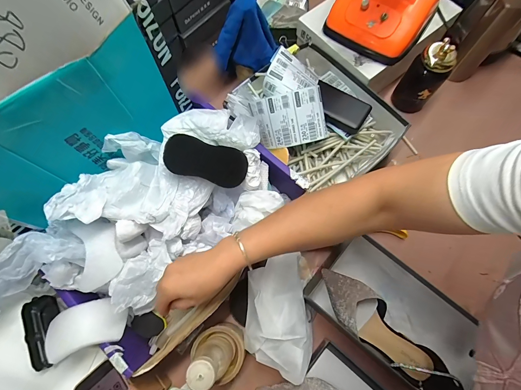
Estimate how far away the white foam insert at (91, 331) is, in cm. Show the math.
Endpoints: (44, 343), (126, 312)
Real size ≈ 13.0 cm
Size in pixels = sqrt((126 - 44)^2 + (343 - 312)^2) = 88 px
Focal length ≈ 280 px
Distance from the camera = focal length * real size / size in pixels = 280 * 13.0 / 88 = 41.4 cm
